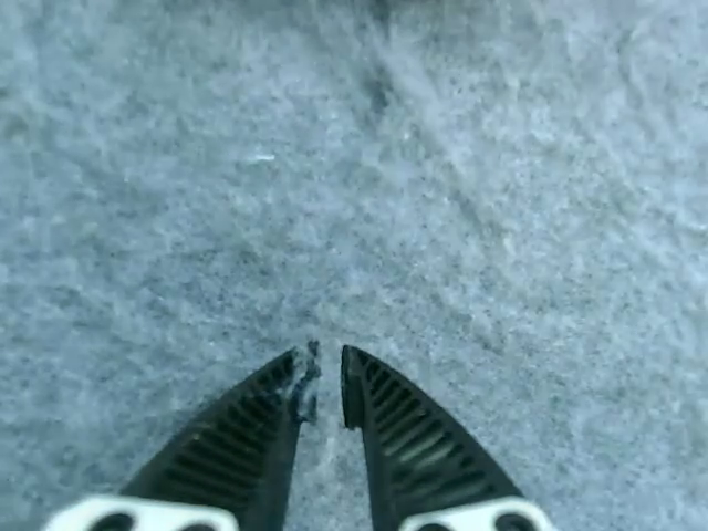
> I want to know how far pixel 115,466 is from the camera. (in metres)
0.121 metres
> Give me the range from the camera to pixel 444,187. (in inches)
5.5 inches
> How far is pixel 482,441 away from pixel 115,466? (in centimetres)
9.4 centimetres
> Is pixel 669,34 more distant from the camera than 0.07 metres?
Yes
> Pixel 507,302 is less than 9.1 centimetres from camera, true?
No
